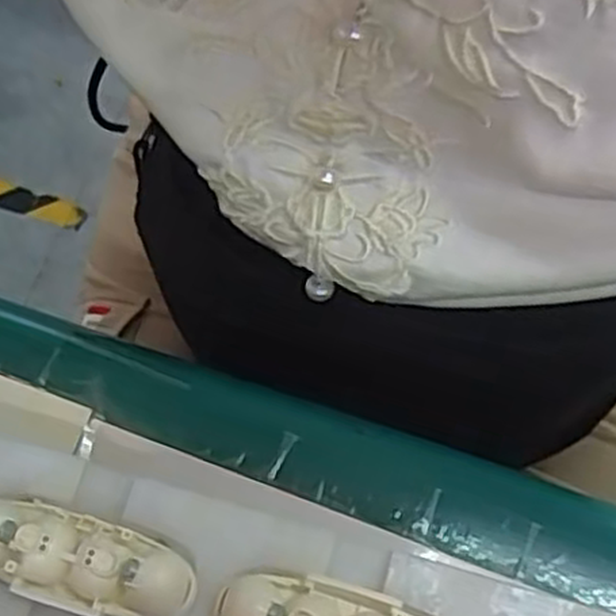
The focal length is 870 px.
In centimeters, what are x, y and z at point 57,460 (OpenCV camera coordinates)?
(-7.4, 4.5, 25.0)

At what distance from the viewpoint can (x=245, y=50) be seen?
26.0 centimetres

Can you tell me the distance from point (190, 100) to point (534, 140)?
9.8 cm

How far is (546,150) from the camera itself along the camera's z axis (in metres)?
0.245

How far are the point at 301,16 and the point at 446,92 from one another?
4.6 centimetres

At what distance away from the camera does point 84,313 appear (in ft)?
1.543

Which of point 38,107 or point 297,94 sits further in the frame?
point 38,107

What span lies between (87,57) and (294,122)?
49.06 inches

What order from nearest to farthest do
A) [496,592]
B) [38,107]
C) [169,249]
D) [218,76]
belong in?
[496,592] → [218,76] → [169,249] → [38,107]

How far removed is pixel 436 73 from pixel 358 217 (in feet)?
0.172

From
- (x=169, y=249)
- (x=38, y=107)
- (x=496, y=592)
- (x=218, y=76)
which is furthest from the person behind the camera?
(x=38, y=107)

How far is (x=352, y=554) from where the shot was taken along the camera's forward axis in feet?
0.766

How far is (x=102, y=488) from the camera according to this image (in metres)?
0.239

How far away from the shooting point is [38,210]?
128.8 cm

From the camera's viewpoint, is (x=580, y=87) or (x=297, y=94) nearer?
(x=580, y=87)

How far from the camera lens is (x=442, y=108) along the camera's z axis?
10.09 inches

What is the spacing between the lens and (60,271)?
4.015 ft

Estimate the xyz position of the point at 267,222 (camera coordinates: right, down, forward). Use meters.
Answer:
(-0.013, -0.027, 0.285)

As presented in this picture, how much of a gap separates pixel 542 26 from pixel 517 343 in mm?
160

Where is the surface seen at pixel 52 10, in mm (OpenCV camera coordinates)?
(-421, -488, 1443)

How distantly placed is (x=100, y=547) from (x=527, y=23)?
171 millimetres

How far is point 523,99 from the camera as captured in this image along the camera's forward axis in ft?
0.791

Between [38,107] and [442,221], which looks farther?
[38,107]
